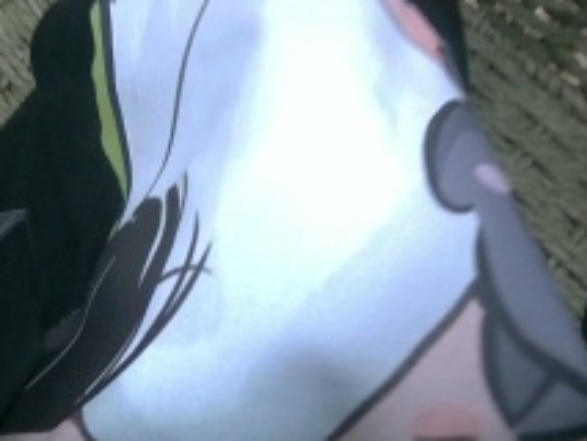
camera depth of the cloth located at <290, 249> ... 2.8 inches
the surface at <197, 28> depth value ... 3.9 inches
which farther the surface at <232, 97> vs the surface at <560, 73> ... the surface at <560, 73>
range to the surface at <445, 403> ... 2.6 inches
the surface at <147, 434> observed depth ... 2.8 inches
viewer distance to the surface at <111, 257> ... 3.1 inches
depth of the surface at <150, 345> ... 2.9 inches
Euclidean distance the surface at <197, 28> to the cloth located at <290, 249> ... 1.8 inches
